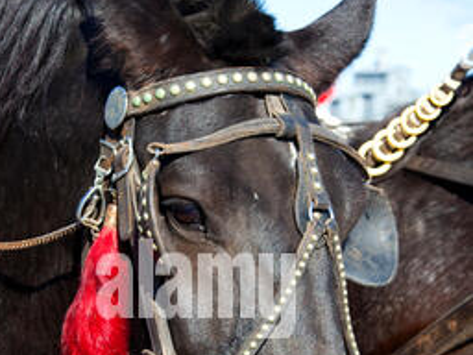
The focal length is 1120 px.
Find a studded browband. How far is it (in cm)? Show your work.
Pixel: (202, 91)
Edge pixels: (106, 104), (305, 82)
Size in pixels = √((305 - 106)² + (104 - 82)²) = 200 px
Real size ≈ 21.9 cm
Depth = focal length · real size / size in pixels = 1120 · 21.9 / 200 = 122.6 cm
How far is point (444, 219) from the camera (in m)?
1.631
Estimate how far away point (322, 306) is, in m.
1.189
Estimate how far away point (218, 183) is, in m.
1.171
